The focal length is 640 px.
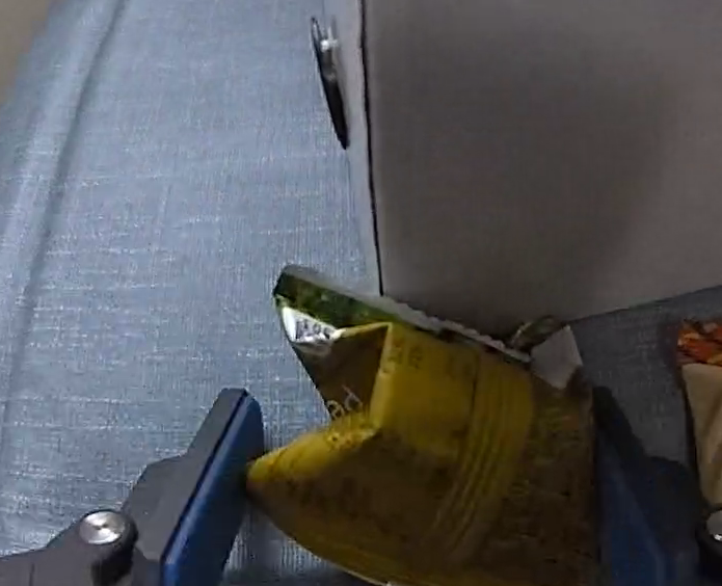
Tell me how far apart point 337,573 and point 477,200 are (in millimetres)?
76

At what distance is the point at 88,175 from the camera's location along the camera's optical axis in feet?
0.55

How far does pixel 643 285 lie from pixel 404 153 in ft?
0.24

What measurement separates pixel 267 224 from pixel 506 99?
0.09m

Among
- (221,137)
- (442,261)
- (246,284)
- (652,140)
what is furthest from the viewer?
(221,137)

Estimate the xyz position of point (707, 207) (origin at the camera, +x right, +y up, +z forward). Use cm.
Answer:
(6.1, 1.4, 10.0)

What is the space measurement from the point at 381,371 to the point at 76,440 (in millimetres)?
78

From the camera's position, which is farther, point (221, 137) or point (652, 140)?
point (221, 137)

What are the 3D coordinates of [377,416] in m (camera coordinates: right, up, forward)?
(0.002, -0.018, 0.094)

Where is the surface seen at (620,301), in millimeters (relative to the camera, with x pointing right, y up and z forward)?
(57, -3, 132)

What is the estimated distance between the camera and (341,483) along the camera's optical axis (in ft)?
0.32

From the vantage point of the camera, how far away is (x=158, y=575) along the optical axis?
0.07 meters

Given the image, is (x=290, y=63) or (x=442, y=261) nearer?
(x=442, y=261)

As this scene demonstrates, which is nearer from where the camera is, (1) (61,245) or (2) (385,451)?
(2) (385,451)

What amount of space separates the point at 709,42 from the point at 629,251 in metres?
0.05

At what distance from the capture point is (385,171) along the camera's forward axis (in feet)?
0.27

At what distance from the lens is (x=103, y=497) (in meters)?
0.12

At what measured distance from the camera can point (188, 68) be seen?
0.18m

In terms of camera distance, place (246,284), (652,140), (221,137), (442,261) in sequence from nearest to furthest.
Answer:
(652,140), (442,261), (246,284), (221,137)

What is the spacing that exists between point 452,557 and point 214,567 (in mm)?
38

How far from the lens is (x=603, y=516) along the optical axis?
0.10 metres

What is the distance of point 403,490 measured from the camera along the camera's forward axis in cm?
9.5

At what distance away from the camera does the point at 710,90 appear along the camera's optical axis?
7.3 centimetres
